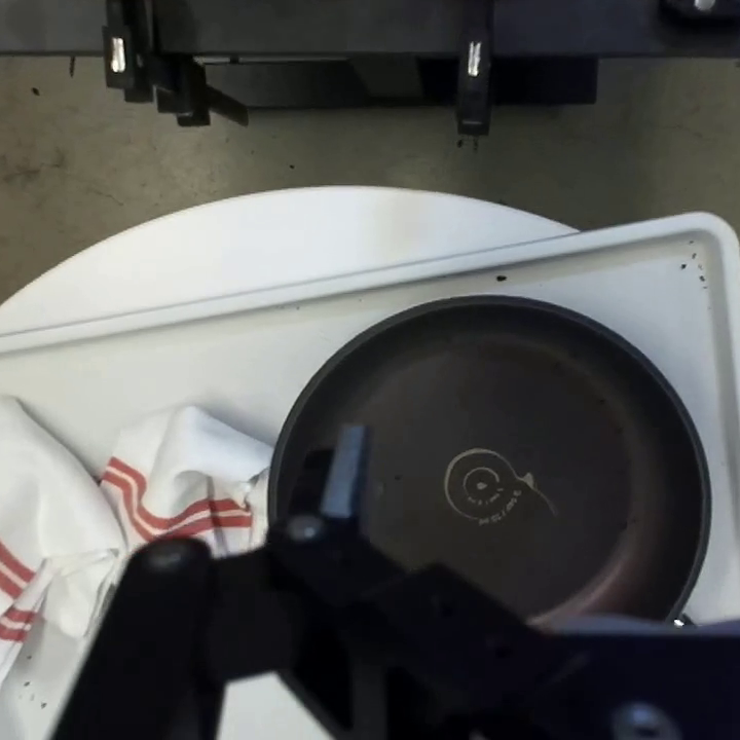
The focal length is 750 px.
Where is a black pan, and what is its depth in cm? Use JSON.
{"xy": [476, 391], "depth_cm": 57.2}
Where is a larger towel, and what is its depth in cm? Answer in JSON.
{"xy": [13, 492], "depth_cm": 56.7}
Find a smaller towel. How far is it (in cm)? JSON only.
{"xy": [188, 453], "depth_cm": 51.5}
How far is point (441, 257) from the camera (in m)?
0.543
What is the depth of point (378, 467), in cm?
58.7
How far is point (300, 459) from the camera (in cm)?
54.1
